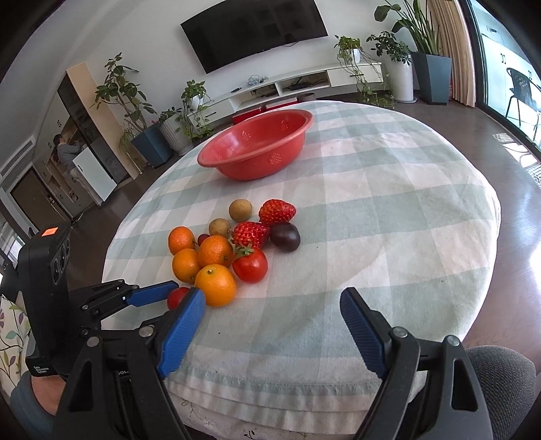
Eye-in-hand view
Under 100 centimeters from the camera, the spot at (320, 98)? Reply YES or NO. NO
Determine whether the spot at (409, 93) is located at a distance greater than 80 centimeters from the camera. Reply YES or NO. YES
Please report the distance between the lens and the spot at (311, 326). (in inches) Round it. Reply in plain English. Seen from the camera, the spot at (311, 326) lies at a depth of 6 inches.
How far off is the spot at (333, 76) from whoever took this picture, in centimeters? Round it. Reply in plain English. The camera sees the spot at (333, 76) at a depth of 139 centimeters.
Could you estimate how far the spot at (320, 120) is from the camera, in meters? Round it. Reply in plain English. From where the picture was taken, the spot at (320, 120) is about 0.39 meters away.
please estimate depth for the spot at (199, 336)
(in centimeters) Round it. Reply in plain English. The range from the camera to the spot at (199, 336) is 17 centimeters.
